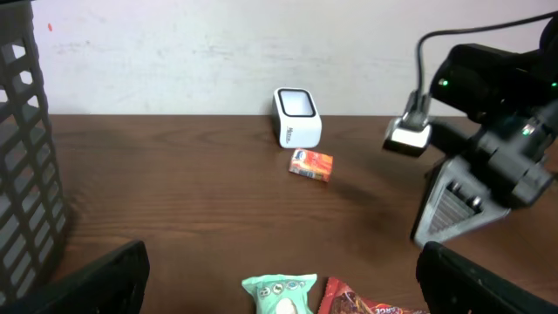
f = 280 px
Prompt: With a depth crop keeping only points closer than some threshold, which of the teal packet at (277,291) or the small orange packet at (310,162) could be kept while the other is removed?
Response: The teal packet

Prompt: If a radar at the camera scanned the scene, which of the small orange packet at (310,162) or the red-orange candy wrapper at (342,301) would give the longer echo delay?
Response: The small orange packet

